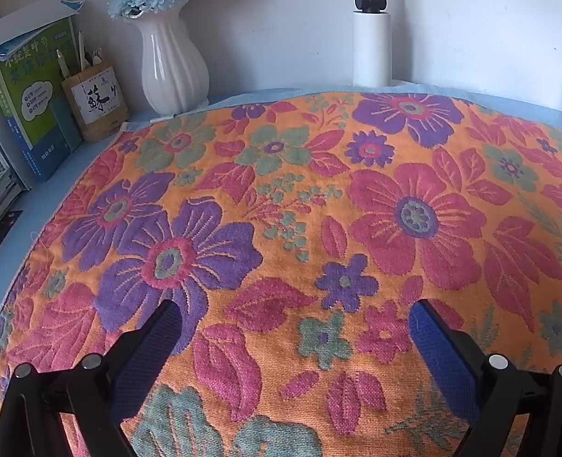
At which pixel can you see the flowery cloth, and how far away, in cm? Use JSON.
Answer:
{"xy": [294, 196], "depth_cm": 19.9}

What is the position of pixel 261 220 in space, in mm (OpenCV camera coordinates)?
(-13, -5, 187)

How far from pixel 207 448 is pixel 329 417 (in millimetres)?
56

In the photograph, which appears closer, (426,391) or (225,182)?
(426,391)

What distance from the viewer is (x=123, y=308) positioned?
15.0 cm

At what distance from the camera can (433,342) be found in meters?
0.085

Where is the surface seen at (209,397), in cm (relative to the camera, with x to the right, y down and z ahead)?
(-3.4, 7.8, 11.2)

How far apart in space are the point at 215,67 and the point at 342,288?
1.256ft

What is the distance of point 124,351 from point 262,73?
1.334 feet

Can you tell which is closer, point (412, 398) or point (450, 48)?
point (412, 398)

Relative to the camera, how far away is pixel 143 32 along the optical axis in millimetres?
267

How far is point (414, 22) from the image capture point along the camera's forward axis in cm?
28.2

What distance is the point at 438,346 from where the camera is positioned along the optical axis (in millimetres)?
81

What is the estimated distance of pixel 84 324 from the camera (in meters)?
0.144

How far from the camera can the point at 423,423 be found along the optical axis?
0.089m

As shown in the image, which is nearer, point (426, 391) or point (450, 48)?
point (426, 391)

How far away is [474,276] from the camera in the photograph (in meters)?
0.133

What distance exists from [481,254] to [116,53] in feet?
1.770
